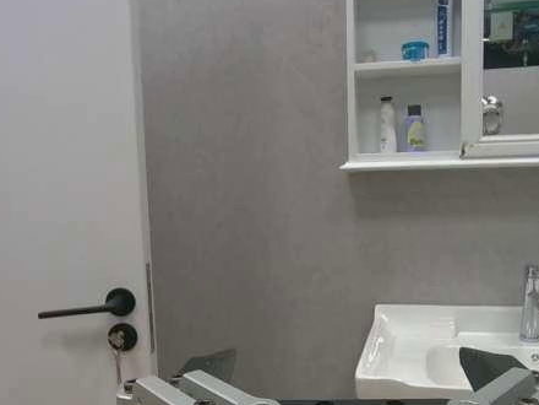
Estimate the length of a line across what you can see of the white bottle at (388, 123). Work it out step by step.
Actual size ≈ 14.0 cm
Opposite edges: (388, 97), (388, 152)
Size in the image = 152 − 97 = 55 px
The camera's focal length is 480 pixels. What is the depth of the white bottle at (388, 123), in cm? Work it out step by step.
Distance from the camera = focal length × actual size / size in the image = 480 × 14.0 / 55 = 122.2 cm
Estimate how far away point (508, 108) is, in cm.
114.2
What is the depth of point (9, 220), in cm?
88.2
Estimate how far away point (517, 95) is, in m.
1.133
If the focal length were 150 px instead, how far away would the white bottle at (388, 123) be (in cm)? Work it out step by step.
Distance from the camera = focal length × actual size / size in the image = 150 × 14.0 / 55 = 38.2 cm
